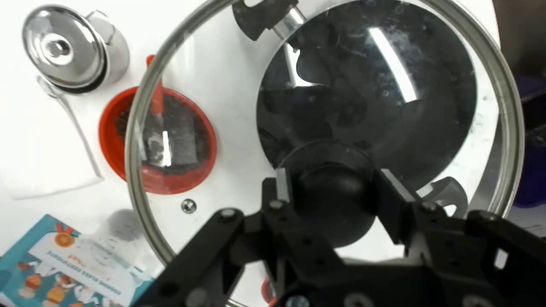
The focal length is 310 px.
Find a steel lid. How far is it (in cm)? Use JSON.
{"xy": [61, 39], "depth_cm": 35.6}
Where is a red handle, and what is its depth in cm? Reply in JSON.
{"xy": [158, 94], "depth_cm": 19.6}
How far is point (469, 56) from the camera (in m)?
0.187
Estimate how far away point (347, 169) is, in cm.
15.7
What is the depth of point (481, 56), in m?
0.186
